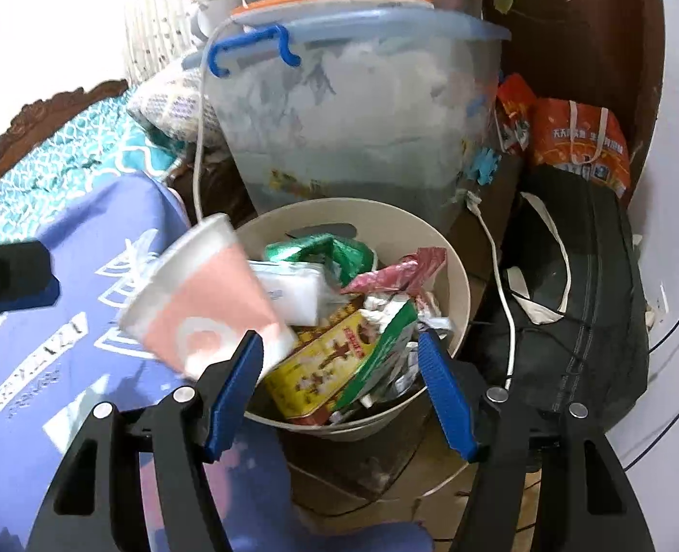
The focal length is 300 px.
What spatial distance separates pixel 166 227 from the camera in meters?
0.279

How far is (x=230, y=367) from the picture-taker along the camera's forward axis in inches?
3.47

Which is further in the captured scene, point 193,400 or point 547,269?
point 547,269

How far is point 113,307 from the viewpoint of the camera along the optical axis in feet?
0.626

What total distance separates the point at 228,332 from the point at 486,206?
0.572 meters

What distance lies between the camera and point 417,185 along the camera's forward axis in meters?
0.353

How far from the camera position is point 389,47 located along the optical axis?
0.229 m

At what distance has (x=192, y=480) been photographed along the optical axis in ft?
0.150

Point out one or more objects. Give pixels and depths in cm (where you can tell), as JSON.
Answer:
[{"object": "yellow carton", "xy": [326, 365]}, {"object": "black bag", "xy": [582, 293], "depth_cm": 37.1}, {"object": "bin", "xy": [456, 266]}]

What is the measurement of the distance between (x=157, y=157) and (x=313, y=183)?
0.394m

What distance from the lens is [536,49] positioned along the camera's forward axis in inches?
21.60

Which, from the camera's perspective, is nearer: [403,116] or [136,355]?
[136,355]

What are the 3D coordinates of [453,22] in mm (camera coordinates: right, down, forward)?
(105, -230, 183)

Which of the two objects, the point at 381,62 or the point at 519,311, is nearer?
the point at 381,62

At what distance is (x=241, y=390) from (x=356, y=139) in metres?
0.328

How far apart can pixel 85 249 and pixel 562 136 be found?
1117 mm

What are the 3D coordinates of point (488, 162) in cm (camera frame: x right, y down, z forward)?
(36.4, -27.3, 62.4)

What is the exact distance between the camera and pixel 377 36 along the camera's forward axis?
223mm
